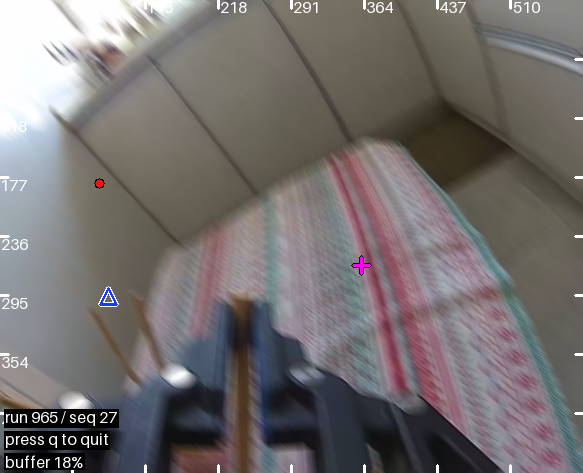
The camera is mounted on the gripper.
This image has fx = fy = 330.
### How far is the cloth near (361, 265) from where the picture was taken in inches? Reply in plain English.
Somewhere near 18.4 in.

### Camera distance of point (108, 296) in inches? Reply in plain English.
About 33.1 in.

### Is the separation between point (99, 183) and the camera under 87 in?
Yes.

